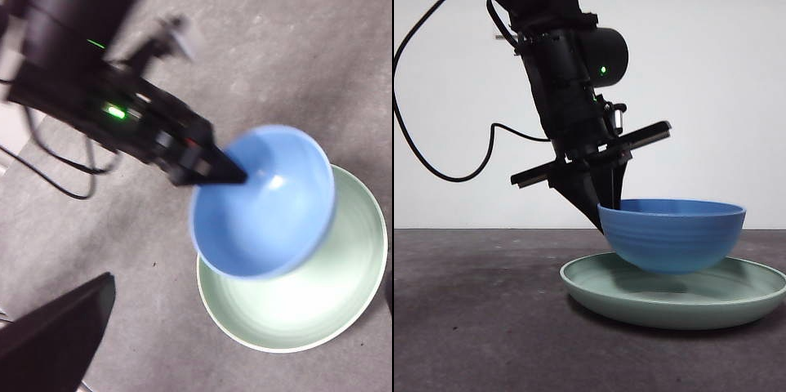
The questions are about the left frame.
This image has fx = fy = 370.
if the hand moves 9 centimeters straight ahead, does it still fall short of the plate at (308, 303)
Yes.

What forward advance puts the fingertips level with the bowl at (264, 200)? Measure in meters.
0.227 meters.

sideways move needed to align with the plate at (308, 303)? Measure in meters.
0.056 meters to the right.

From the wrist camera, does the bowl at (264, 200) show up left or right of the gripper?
Right.

